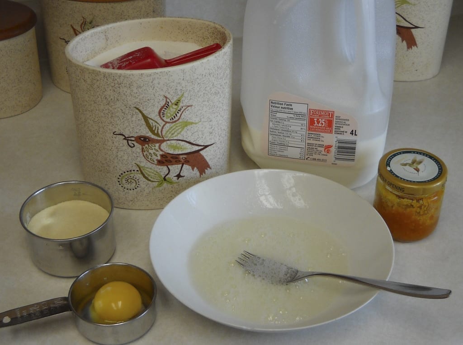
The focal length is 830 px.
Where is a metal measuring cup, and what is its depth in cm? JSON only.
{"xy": [75, 246], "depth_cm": 70.5}
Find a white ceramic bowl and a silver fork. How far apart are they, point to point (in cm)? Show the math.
White ceramic bowl: pixel (271, 202), depth ≈ 79.1 cm
Silver fork: pixel (295, 274), depth ≈ 71.1 cm
Offset across the image ≈ 6.1 cm
Depth offset = 79.1 - 71.1 = 8.0 cm
Total distance = √(offset across the image² + depth offset²) = √(6.1² + 8.0²) = 10.1 cm
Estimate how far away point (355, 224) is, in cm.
75.5
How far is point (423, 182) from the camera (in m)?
0.728
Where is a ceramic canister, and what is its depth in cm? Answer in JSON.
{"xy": [152, 112], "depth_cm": 74.3}
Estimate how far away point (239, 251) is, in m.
0.743
